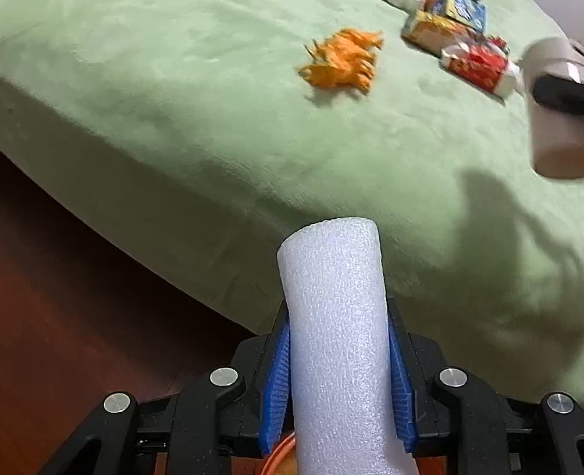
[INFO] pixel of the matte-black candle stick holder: Not found.
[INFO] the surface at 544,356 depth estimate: 9 inches.
